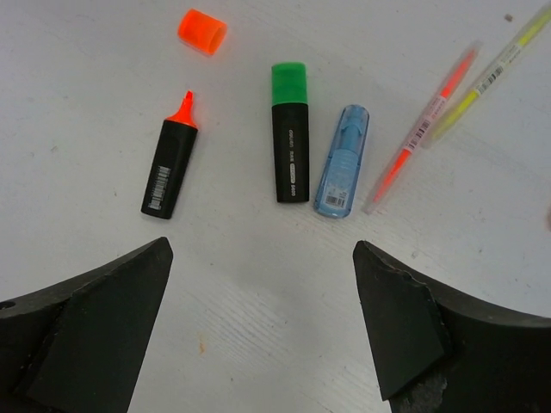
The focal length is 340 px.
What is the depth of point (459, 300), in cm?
8.3
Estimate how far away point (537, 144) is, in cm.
24.6
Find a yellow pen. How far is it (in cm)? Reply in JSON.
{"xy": [510, 55], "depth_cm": 25.2}
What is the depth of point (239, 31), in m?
0.271
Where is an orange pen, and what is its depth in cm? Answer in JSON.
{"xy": [433, 111], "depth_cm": 24.7}
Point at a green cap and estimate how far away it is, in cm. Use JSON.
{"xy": [287, 75], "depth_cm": 25.0}
